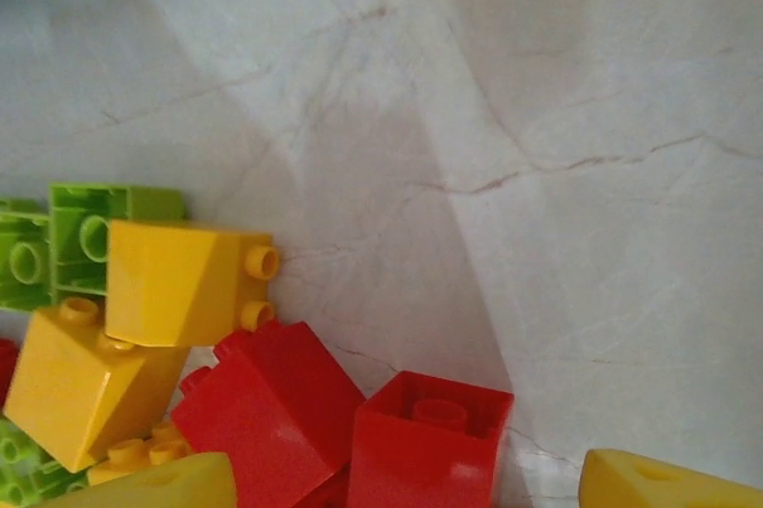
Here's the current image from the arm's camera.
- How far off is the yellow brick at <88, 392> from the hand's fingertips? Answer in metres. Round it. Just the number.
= 0.10
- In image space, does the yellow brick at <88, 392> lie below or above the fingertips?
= above
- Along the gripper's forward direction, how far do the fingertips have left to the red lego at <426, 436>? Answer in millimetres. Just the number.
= 13
